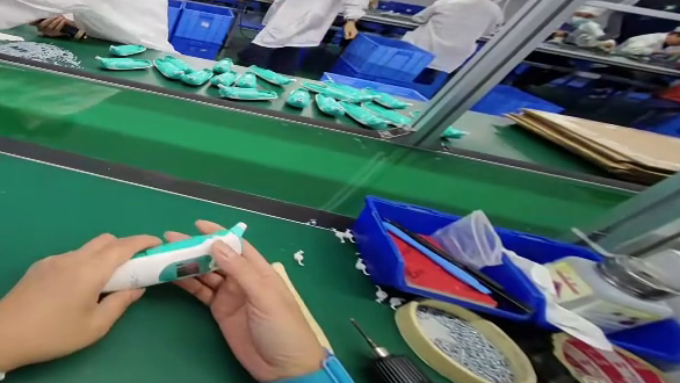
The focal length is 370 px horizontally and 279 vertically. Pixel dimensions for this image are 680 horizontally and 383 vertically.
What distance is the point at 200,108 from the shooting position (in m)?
0.890

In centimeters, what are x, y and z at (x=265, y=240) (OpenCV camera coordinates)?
(-6.9, 7.3, 44.4)

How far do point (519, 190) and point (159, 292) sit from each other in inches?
31.18

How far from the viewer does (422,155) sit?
0.935 meters

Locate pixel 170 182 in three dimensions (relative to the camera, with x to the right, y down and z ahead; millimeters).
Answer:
(-172, -1, 430)

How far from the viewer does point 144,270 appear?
26.3 cm

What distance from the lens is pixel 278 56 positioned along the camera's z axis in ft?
8.066

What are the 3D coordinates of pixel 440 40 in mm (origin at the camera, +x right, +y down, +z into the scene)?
(816, -1633, 3678)

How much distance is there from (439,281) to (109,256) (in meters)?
0.302

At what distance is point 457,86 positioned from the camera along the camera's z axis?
804mm

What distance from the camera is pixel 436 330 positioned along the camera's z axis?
0.466 meters

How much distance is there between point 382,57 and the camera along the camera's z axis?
10.943 feet

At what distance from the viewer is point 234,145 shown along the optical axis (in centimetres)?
88.6

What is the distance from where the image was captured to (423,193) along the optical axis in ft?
2.996
